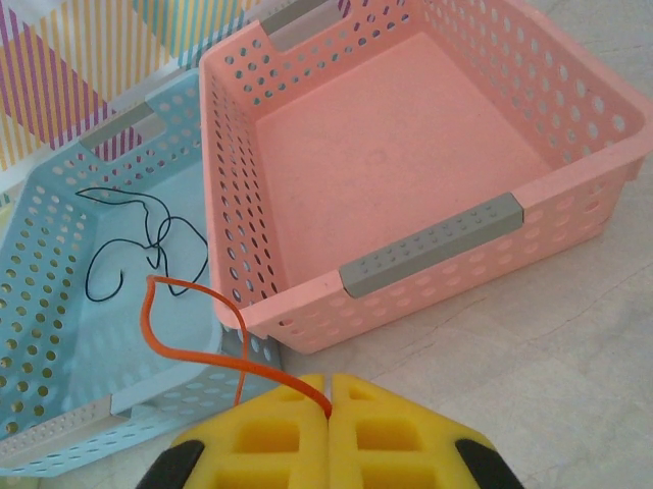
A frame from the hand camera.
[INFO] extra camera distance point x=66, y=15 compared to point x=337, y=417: 292 millimeters
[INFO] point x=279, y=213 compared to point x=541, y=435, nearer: point x=541, y=435
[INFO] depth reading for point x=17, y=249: 342 millimeters
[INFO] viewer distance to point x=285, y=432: 72 millimeters
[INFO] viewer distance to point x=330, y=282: 176 millimeters
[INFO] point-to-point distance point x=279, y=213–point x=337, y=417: 270 millimeters
